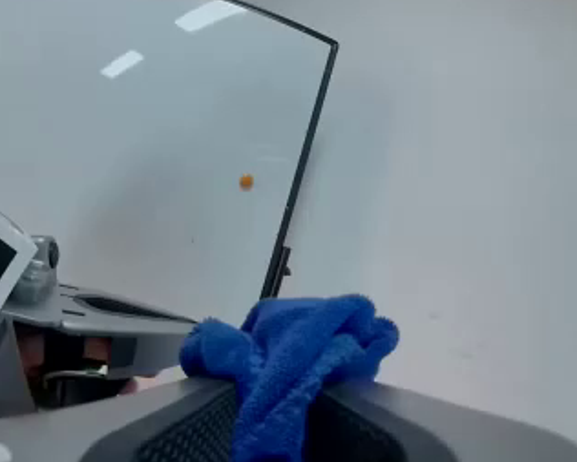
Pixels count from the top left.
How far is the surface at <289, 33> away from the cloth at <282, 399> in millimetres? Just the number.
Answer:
799
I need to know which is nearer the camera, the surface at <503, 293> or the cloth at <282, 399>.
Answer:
cloth at <282, 399>
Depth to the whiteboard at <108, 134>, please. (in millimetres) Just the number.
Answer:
524
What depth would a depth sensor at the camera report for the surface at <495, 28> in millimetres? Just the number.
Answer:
770
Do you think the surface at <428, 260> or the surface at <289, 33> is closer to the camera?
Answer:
surface at <289, 33>
